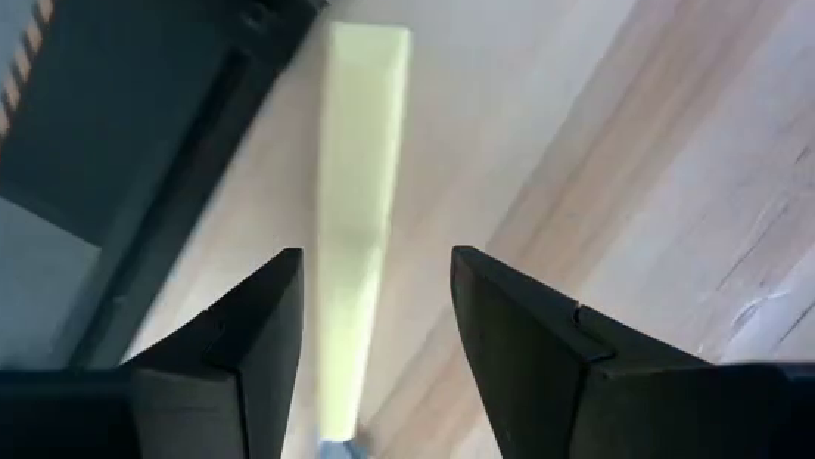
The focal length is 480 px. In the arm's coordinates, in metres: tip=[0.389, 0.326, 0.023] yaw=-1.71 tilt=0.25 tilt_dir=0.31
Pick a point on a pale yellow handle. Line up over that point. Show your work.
Pale yellow handle: pixel (355, 208)
Going straight down, the gripper lands at: (388, 251)
Offset right in the image ≈ -0.009 m
Offset up in the image ≈ 0.012 m
Image right, in the arm's axes = (cos(yaw), sin(yaw)) = (cos(-1.71), sin(-1.71)) = (-0.139, -0.990)
Image up, in the arm's axes = (-sin(yaw), cos(yaw)) = (0.990, -0.139)
Move = offset right × image right + offset up × image up = -0.009 × (-0.139, -0.990) + 0.012 × (0.990, -0.139) = (0.013, 0.007) m
Goal = tip + move = (0.389, 0.326) + (0.013, 0.007) = (0.402, 0.333) m
Length of the move = √(0.013² + 0.007²) = 0.015 m
Lined up before the move (within 0.02 m)? 0.015 < 0.02, so yes
